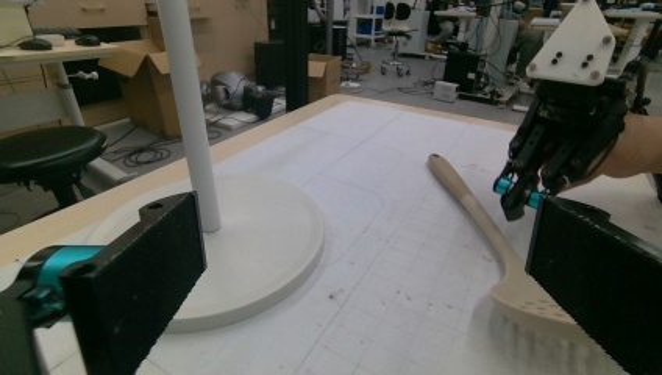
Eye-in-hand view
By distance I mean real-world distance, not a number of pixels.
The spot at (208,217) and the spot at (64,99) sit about 1.8 meters from each other.
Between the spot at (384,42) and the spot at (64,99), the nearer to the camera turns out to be the spot at (64,99).
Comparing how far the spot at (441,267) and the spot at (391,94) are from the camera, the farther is the spot at (391,94).
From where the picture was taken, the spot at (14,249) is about 0.3 meters away.
